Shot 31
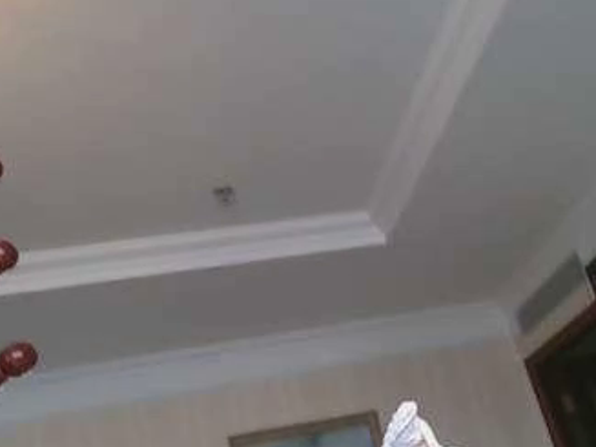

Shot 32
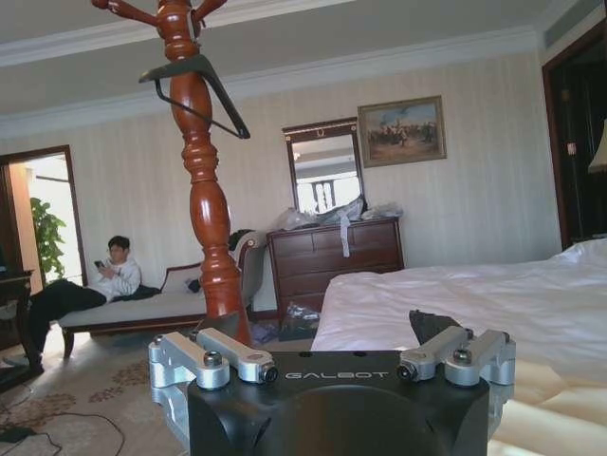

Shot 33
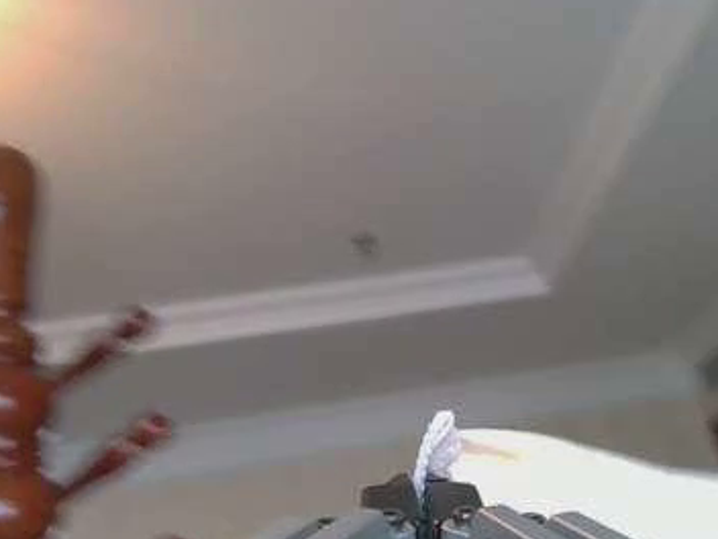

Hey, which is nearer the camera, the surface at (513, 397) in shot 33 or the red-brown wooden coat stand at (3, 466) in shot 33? red-brown wooden coat stand at (3, 466) in shot 33
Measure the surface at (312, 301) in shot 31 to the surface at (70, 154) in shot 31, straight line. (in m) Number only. 1.59
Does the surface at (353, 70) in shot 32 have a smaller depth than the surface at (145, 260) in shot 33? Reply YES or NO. NO.
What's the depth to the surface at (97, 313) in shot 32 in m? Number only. 3.32
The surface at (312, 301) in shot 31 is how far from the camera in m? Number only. 3.65
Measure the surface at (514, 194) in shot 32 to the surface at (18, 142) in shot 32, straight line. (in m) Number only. 5.28
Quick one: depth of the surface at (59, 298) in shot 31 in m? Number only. 3.00
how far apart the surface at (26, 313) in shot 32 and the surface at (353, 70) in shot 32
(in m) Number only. 3.62
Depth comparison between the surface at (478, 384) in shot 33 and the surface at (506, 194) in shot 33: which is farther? surface at (478, 384) in shot 33
